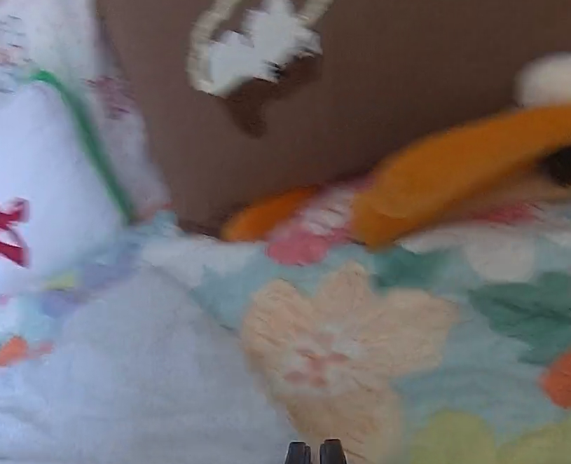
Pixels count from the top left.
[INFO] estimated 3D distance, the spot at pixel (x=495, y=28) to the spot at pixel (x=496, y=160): 0.120 m
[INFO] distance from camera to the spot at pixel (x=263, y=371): 0.329 m
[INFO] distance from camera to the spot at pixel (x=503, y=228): 0.333 m
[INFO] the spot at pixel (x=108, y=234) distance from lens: 0.604 m
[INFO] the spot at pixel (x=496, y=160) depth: 0.291 m
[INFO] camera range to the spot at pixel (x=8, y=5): 0.589 m
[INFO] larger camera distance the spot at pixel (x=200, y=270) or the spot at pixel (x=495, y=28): The spot at pixel (x=200, y=270)
